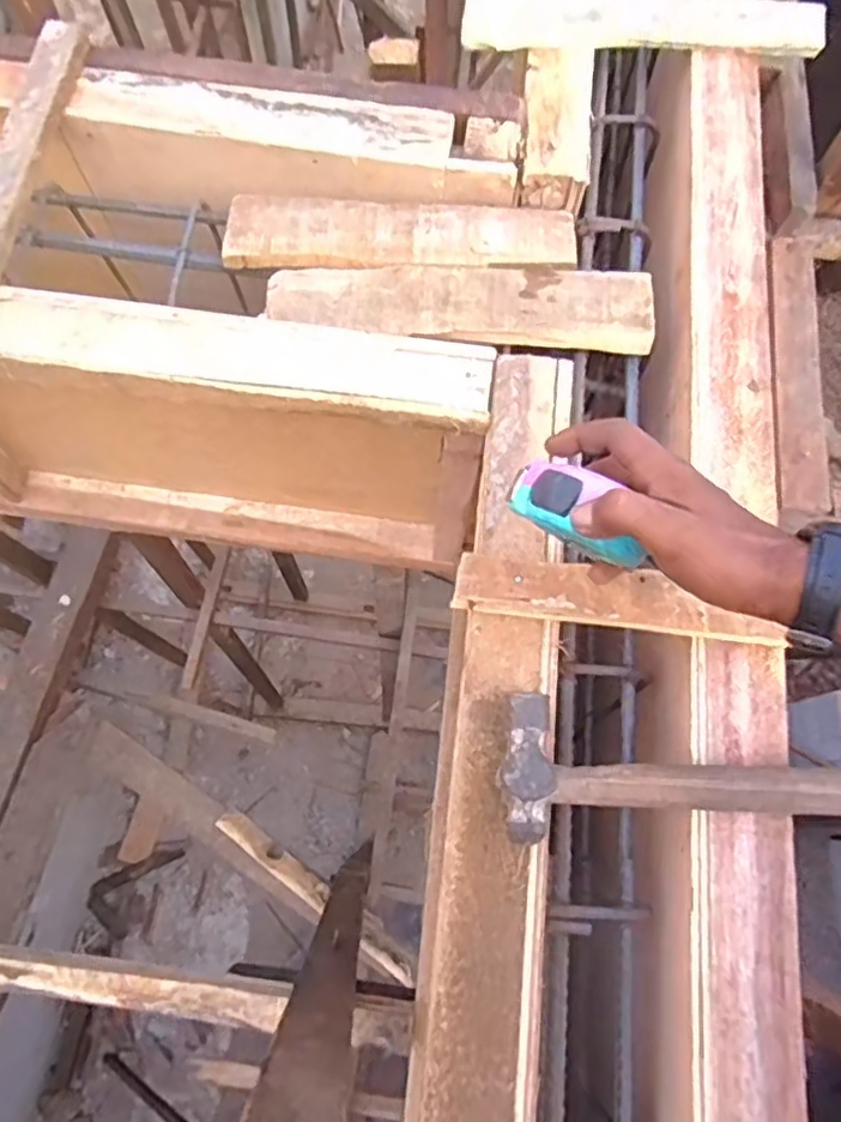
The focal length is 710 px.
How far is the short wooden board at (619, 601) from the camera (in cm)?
51.2
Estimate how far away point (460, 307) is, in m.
0.632
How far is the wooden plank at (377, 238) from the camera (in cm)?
67.2
